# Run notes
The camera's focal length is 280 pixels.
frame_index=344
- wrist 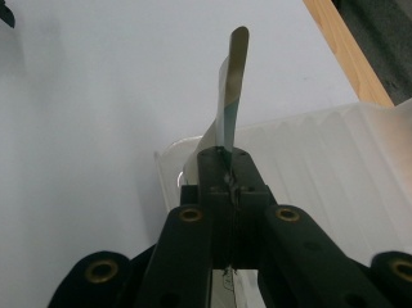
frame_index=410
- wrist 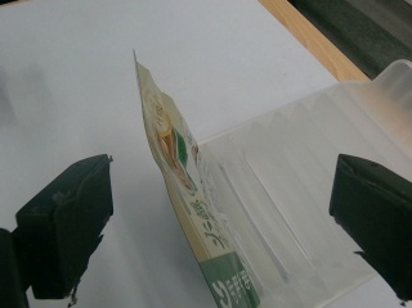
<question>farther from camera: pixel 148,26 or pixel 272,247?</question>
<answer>Pixel 148,26, I'd say.</answer>
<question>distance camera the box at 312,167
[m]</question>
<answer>About 0.268 metres.</answer>
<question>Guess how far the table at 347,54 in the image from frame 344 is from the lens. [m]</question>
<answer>I'd say 0.390 metres.</answer>
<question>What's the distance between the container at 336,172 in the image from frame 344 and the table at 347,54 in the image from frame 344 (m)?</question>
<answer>Straight line: 0.221 metres.</answer>
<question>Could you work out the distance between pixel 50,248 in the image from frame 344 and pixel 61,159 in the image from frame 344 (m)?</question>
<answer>Approximately 0.084 metres.</answer>
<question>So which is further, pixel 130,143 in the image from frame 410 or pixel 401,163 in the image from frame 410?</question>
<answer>Pixel 130,143 in the image from frame 410, by depth.</answer>
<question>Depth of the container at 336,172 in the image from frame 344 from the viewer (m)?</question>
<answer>Looks like 0.254 metres.</answer>
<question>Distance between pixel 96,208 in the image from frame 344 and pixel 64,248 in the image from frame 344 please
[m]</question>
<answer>It's about 0.043 metres.</answer>
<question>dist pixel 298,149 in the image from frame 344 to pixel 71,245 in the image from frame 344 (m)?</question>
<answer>The distance is about 0.223 metres.</answer>
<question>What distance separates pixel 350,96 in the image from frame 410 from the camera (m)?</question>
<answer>About 0.271 metres from the camera.</answer>
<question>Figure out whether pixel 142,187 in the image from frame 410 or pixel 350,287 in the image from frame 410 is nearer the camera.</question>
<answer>Pixel 350,287 in the image from frame 410, I think.</answer>
